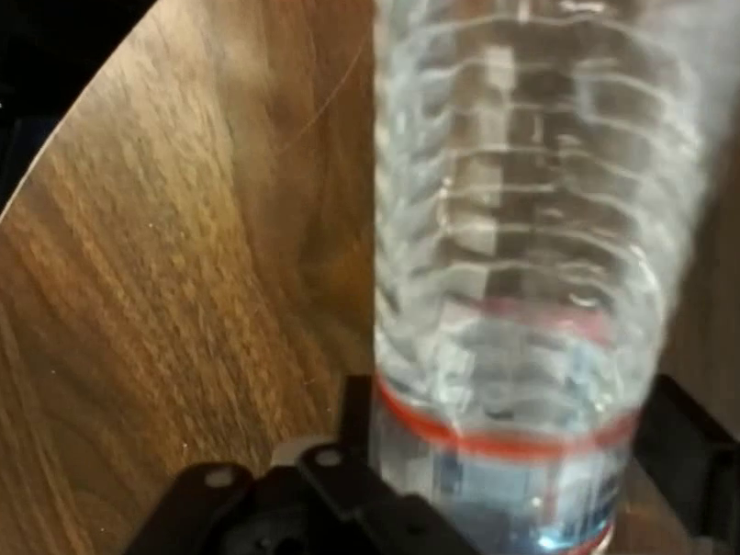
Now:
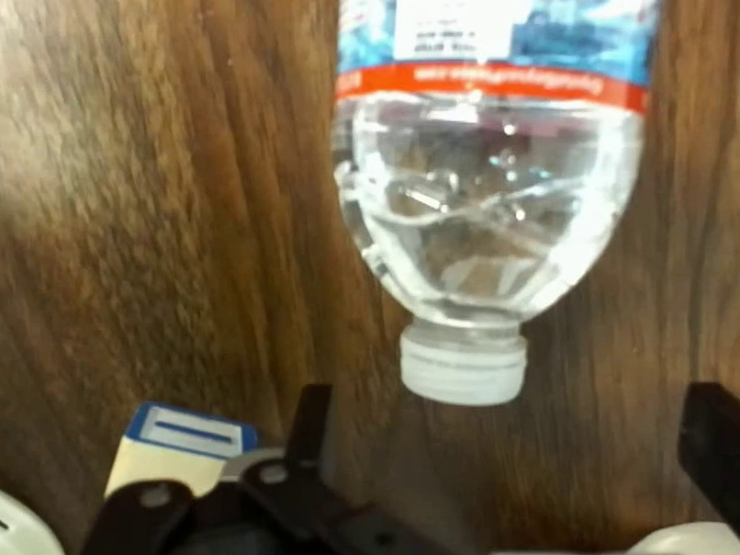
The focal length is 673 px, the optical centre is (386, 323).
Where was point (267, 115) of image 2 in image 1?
hidden
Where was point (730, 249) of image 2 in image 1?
out of view
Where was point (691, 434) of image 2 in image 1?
on the gripper
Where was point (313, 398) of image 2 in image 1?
on the gripper
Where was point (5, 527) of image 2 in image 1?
out of view
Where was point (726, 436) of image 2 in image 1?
on the gripper
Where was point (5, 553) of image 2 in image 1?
out of view
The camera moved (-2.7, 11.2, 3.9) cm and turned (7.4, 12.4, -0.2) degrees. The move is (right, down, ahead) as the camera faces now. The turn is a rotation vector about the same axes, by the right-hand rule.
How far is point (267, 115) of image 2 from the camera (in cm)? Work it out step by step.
In image 1: hidden, so can't triangulate
Depth by eye: about 16.0 cm
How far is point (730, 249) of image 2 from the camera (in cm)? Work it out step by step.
In image 1: out of view, so can't triangulate
Depth by eye: about 20.0 cm
